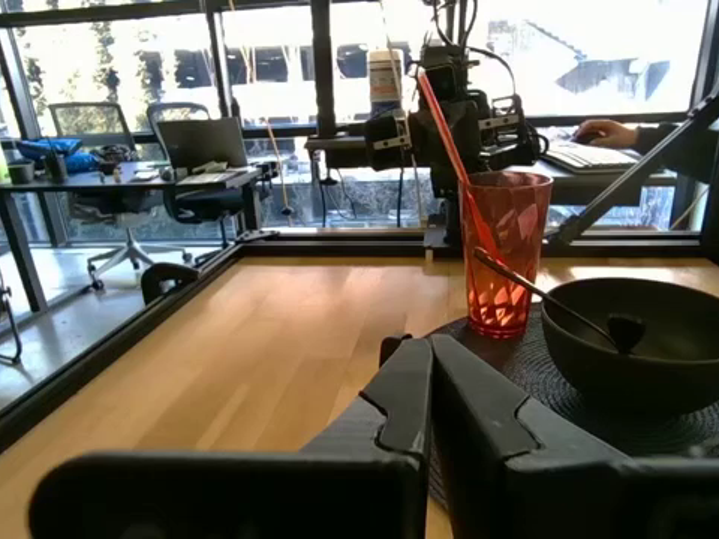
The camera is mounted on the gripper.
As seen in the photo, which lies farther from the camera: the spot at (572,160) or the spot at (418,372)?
Seen from the camera, of the spot at (572,160) and the spot at (418,372) the further one is the spot at (572,160).
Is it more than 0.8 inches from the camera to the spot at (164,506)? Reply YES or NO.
YES.
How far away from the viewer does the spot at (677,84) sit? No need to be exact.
The depth of the spot at (677,84) is 104 inches.
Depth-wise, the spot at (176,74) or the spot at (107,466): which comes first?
Of the spot at (176,74) and the spot at (107,466), the shallower in depth is the spot at (107,466).
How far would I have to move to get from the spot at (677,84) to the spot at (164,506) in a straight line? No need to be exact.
From the spot at (677,84) to the spot at (164,506) it is 132 inches.
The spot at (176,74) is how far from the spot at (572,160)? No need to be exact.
The 3D distance between the spot at (572,160) and the spot at (176,74) comes to 104 inches.
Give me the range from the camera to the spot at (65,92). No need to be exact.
The z-distance from the camera to the spot at (65,92) is 118 inches.
